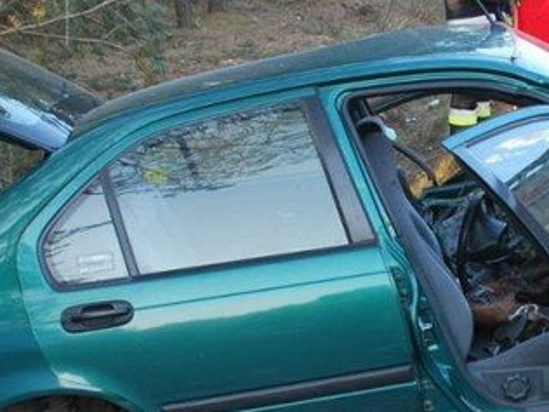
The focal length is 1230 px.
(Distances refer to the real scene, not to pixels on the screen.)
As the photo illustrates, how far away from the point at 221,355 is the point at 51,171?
81cm

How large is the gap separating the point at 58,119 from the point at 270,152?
32.2 inches

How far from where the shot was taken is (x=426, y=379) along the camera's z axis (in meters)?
3.87

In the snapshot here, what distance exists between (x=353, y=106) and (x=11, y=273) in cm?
124

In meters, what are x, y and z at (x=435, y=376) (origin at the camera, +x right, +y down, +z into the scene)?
(0.51, 0.54, 3.87)

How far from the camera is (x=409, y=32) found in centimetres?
467

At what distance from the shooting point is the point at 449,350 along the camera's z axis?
12.8ft

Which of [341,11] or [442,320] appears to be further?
[341,11]

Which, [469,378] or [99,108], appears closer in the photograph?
[469,378]

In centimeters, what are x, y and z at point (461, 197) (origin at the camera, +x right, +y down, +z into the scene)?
(84, -4, 548)

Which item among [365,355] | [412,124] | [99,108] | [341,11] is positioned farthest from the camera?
[341,11]

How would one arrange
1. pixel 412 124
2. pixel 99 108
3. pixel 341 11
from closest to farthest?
pixel 99 108, pixel 412 124, pixel 341 11

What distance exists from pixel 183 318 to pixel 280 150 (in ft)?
2.04

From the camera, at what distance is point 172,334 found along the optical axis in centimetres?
387

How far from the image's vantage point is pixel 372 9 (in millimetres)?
26484

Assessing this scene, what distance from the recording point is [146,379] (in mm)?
3905

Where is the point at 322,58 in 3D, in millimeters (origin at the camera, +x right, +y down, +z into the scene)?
(168, -515, 4297)

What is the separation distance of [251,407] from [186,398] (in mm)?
203

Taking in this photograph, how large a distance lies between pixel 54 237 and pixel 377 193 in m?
1.03

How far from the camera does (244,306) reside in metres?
3.85

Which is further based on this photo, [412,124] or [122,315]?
[412,124]

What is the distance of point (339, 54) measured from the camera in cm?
431

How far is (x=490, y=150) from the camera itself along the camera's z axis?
334 cm
